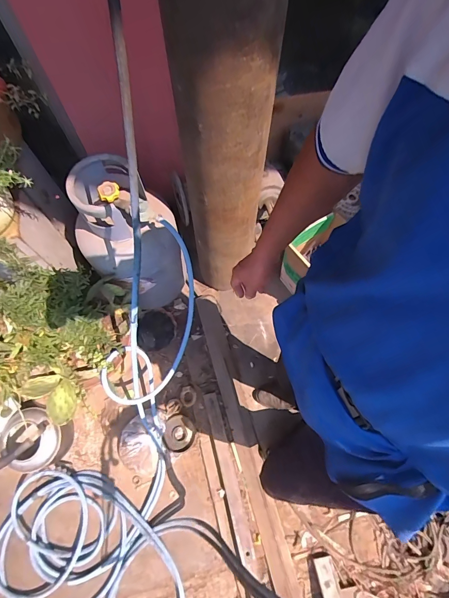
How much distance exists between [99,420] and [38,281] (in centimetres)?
65.0

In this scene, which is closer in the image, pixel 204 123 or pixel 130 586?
pixel 204 123

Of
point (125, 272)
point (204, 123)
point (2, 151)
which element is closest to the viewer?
point (204, 123)

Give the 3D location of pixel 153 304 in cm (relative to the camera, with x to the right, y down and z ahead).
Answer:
(-28.1, 2.1, 130.4)

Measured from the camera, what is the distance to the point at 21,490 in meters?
1.15

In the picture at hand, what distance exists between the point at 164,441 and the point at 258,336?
1.776 ft

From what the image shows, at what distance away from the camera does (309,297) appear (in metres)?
0.43

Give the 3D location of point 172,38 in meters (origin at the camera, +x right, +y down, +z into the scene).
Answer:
(-0.085, -0.422, 0.543)

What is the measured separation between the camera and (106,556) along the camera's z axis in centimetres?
111.3

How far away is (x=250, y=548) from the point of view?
1.10m

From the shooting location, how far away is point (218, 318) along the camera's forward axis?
1392 mm

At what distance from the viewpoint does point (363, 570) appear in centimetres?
114.2

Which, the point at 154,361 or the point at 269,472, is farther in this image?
the point at 154,361

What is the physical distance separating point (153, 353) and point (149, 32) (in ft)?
3.45

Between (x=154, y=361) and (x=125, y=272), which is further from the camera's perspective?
(x=154, y=361)

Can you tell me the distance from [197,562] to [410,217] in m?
1.32

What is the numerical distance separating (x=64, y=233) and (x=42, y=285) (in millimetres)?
457

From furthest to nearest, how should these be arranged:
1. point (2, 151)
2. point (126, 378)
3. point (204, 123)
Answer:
point (126, 378), point (2, 151), point (204, 123)

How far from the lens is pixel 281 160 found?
1.36 meters

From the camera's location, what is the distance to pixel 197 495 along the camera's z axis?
1197mm

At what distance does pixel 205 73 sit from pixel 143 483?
125.8 centimetres

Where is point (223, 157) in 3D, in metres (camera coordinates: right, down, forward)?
(-0.002, -0.310, 0.728)

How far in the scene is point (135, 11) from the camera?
45.2cm
